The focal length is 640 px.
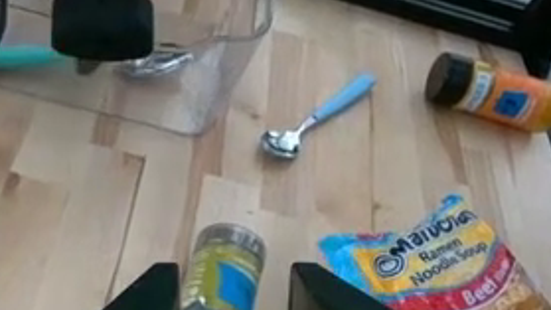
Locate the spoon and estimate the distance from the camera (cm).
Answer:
[18,56], 46.3 cm

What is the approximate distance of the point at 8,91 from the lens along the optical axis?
0.455 meters

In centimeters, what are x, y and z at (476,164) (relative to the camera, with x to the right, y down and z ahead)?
(17.0, 0.9, 58.0)

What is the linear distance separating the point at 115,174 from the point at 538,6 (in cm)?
49.2

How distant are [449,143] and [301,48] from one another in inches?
6.19

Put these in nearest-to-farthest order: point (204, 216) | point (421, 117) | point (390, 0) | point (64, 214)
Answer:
point (64, 214) → point (204, 216) → point (421, 117) → point (390, 0)

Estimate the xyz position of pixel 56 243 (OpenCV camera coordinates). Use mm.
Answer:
(-139, 56, 388)

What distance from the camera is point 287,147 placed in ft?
1.657

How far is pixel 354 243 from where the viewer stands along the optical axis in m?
0.426

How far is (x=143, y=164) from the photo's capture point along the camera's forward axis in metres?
0.454

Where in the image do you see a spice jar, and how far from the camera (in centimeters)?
(218,307), 34.8 centimeters

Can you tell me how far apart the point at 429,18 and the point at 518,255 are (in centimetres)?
28.9

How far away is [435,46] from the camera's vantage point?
2.259 ft

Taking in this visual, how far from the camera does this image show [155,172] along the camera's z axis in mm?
454

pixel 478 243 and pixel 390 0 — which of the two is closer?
pixel 478 243

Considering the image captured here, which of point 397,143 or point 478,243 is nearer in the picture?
point 478,243

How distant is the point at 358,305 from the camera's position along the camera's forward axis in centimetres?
8.9

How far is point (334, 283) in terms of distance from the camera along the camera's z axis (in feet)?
0.325

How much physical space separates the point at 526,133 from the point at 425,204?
0.169 metres
